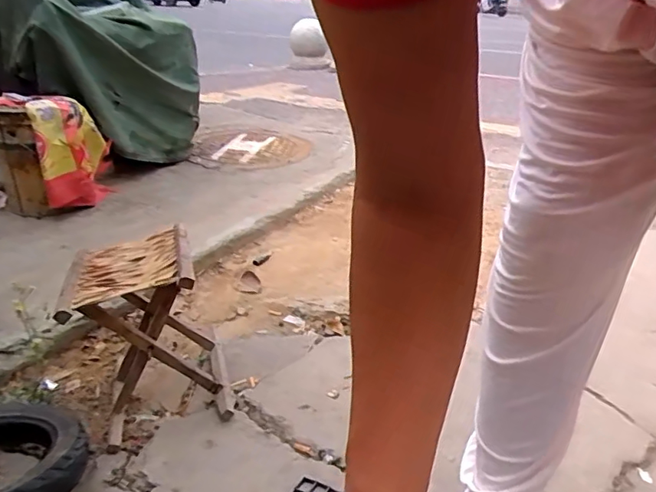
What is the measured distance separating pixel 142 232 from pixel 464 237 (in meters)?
1.452

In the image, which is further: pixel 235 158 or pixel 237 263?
pixel 235 158

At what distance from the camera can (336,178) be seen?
211.6 centimetres

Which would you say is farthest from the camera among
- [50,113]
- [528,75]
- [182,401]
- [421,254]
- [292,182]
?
[292,182]

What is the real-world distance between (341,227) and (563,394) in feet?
3.934

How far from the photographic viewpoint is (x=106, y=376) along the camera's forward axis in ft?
3.670

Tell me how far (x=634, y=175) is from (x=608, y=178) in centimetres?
2.0

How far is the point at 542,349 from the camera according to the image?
546 mm

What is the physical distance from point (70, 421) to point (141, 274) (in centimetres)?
26.5

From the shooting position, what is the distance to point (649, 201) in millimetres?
476

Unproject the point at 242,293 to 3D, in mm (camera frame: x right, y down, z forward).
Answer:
(-242, 133, 1465)

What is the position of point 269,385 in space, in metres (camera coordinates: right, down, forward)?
(-0.123, 0.293, 1.087)

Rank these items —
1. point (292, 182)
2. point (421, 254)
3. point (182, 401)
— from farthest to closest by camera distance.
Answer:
point (292, 182) > point (182, 401) > point (421, 254)

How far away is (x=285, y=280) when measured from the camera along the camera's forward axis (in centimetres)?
150.5

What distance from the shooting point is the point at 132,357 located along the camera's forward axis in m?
1.079

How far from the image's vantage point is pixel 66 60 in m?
2.025

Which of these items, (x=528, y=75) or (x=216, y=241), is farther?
(x=216, y=241)

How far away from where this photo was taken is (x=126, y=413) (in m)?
1.007

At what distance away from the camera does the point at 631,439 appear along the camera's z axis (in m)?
0.890

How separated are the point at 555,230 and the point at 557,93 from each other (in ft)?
0.410

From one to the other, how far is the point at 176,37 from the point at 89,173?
0.860 m

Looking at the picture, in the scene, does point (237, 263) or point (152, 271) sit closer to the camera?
point (152, 271)

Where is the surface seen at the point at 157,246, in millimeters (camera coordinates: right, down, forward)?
(-343, 1, 1041)
